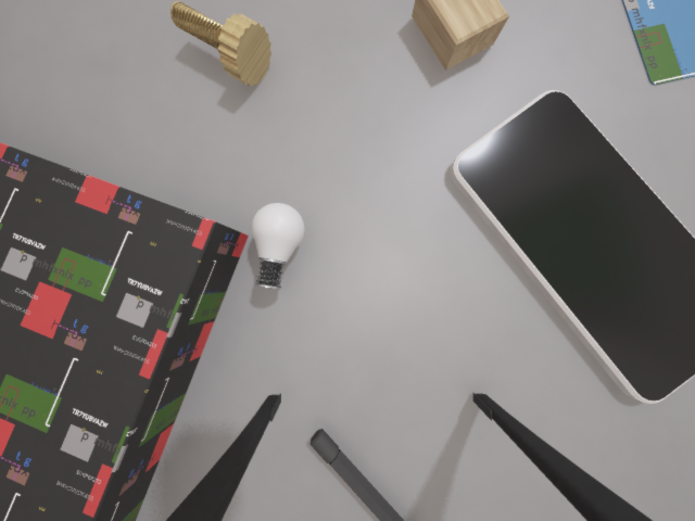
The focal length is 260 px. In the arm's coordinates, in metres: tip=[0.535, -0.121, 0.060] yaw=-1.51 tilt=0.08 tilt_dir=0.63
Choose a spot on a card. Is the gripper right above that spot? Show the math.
Card: pixel (664, 37)
Going straight down, the gripper lands at: (376, 394)
Error right in the image ≈ 0.165 m
Error up in the image ≈ 0.195 m
Image right, in the arm's axes = (cos(yaw), sin(yaw)) = (cos(-1.51), sin(-1.51)) = (0.061, -0.998)
Image up, in the arm's axes = (-sin(yaw), cos(yaw)) = (0.998, 0.061)
Move = error right · image right + error up · image up = 0.165 · (0.061, -0.998) + 0.195 · (0.998, 0.061) = (0.205, -0.153) m
Target = tip + move = (0.535, -0.121) + (0.205, -0.153) = (0.740, -0.274) m
Length of the move = √(0.205² + (-0.153)²) = 0.256 m
Lined up (within 0.02 m)? 0.256 ≥ 0.02, so no
